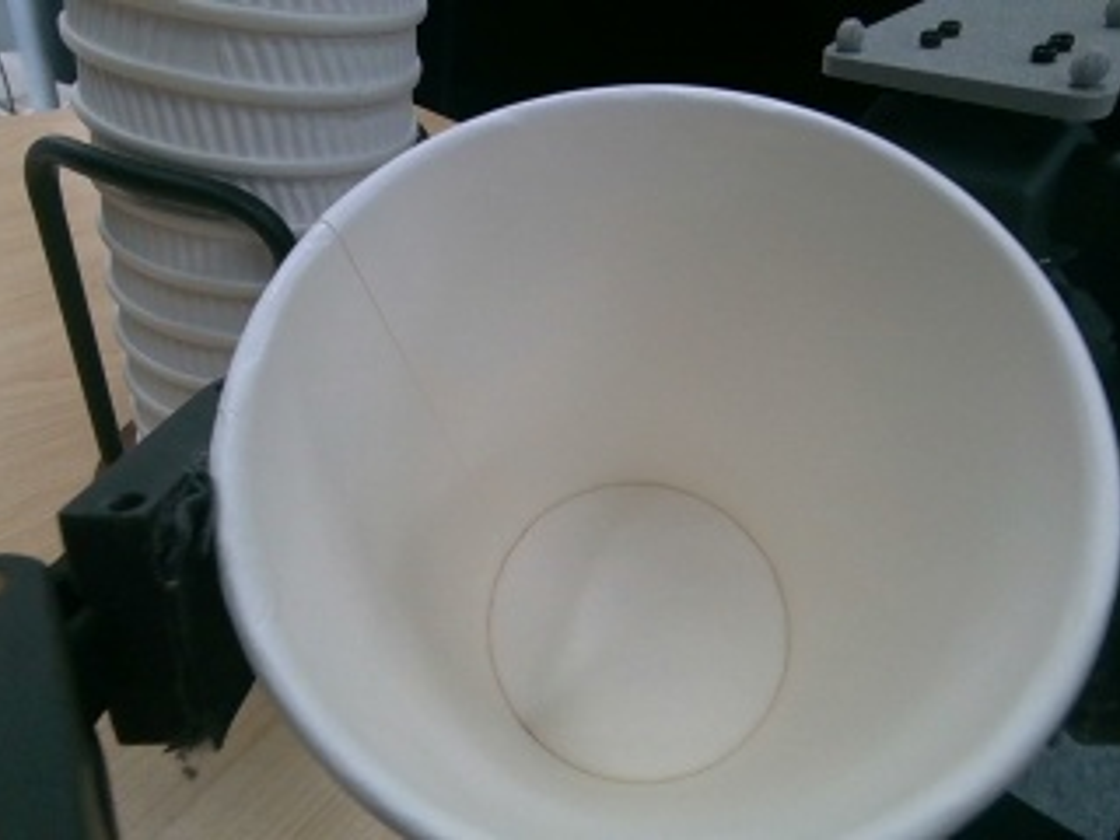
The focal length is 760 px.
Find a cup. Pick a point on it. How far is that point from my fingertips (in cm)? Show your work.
Where the fingertips would meet: at (593, 387), depth ≈ 10.8 cm
Cup: at (642, 526), depth ≈ 14.5 cm
Ahead = object depth − fingertip depth = 14.5 − 10.8 = 3.7 cm
Right of the fingertips ≈ 1.1 cm
Down from the fingertips ≈ 2.5 cm
Distance = √(ahead² + right² + down²) = √(3.7² + 1.1² + 2.5²) = 4.6 cm
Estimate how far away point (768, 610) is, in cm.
12.8
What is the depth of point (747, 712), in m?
0.119
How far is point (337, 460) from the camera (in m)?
0.090
